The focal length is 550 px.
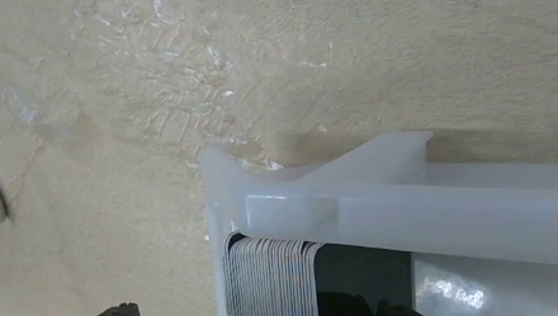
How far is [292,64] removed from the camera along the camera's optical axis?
0.180m

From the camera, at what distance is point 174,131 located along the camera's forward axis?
20.4 cm

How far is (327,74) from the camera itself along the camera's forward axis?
6.93 inches

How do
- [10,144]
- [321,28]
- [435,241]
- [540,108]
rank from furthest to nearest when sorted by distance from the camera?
[10,144] → [321,28] → [540,108] → [435,241]

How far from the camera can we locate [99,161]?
8.72 inches

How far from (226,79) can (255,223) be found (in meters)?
0.086

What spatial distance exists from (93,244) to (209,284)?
58 mm

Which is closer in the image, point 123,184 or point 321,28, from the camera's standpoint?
point 321,28

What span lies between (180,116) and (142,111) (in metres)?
0.017

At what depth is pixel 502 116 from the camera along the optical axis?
15.7 cm

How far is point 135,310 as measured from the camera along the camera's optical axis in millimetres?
134

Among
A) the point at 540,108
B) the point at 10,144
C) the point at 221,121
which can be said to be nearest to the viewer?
the point at 540,108

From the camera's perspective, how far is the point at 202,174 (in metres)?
0.202

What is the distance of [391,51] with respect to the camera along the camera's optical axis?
16.7 centimetres

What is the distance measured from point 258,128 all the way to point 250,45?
28 millimetres

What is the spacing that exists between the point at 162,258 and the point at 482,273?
0.120m

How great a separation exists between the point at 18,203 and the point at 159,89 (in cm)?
9.7

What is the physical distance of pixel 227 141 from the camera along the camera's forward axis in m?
0.196

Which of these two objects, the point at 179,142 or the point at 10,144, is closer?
the point at 179,142

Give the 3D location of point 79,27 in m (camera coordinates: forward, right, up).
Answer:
(0.213, -0.077, 0.050)

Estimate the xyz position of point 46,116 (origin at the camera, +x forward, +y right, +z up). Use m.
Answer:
(0.228, -0.097, 0.017)

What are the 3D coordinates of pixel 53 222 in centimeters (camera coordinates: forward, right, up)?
(23.9, -10.0, -2.9)

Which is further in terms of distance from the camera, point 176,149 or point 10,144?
point 10,144
